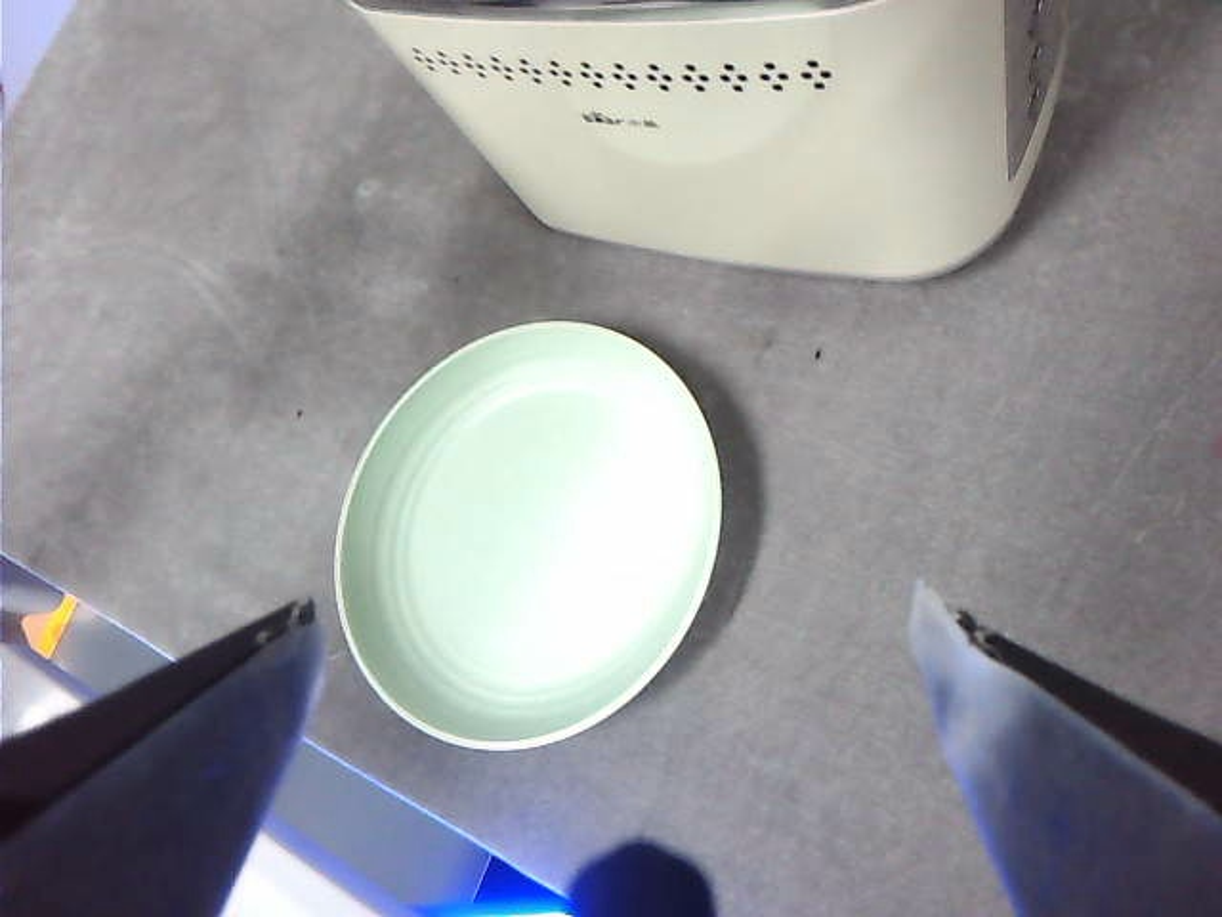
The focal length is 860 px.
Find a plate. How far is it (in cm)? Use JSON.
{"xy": [531, 532], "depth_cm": 41.1}
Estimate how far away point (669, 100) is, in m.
0.292
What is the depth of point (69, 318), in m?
0.623
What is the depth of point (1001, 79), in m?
0.276
